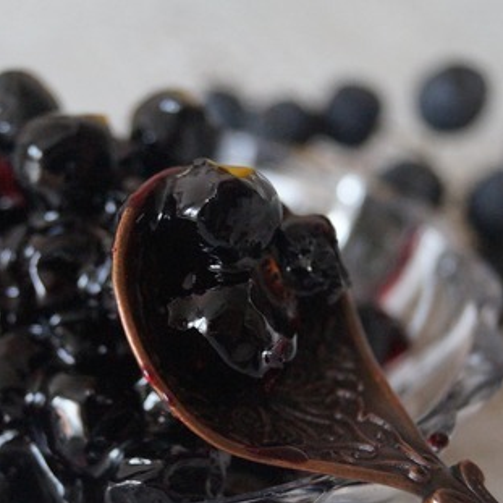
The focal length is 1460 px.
Camera distance of the spot at (63, 152)?
a: 11.6 cm b: 19.4 cm c: 54.5 cm d: 32.6 cm
b
Camera distance of the black berry @ (172, 131)?
a: 21.0 cm b: 38.2 cm c: 69.6 cm d: 126.7 cm
a
Camera distance of the spot at (33, 464)?
a: 9.7 cm b: 18.9 cm c: 72.0 cm d: 36.9 cm
b
